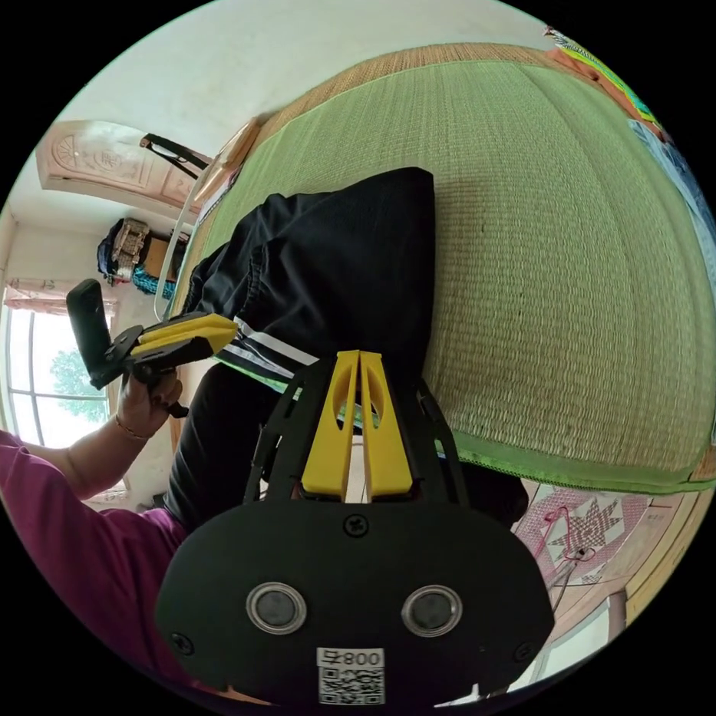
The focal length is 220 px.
[INFO] Distance (the surface at x=456, y=228, the surface at x=489, y=415): 19.3 cm.
[INFO] the surface at x=489, y=415 vs the surface at x=307, y=260 nearer: The surface at x=489, y=415.
[INFO] sensor-to-surface at x=212, y=273 distance: 49.7 cm.
[INFO] which farther the surface at x=456, y=228 vs the surface at x=531, y=477: The surface at x=456, y=228.
[INFO] depth of the surface at x=433, y=363: 19.8 cm.
[INFO] true distance the surface at x=212, y=273 to the surface at x=531, y=477: 74.7 cm.
[INFO] point-to-point distance the surface at x=319, y=173–the surface at x=307, y=260: 25.6 cm.
[INFO] estimated depth of the surface at x=319, y=173: 33.4 cm.
